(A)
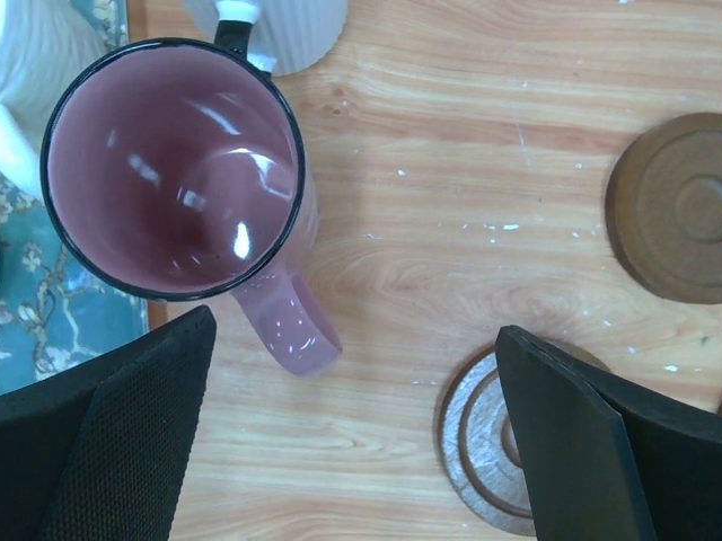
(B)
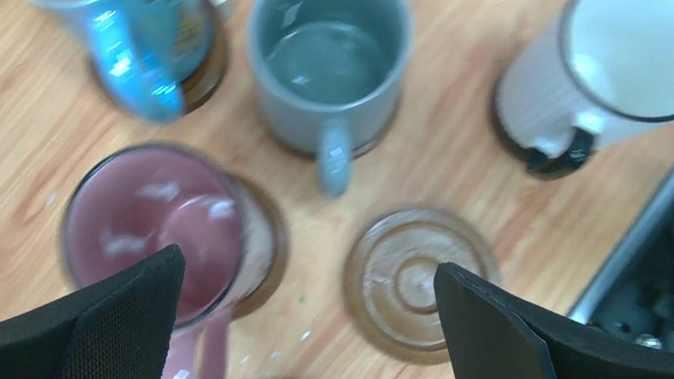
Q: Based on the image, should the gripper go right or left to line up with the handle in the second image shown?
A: left
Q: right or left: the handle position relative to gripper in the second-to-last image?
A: left
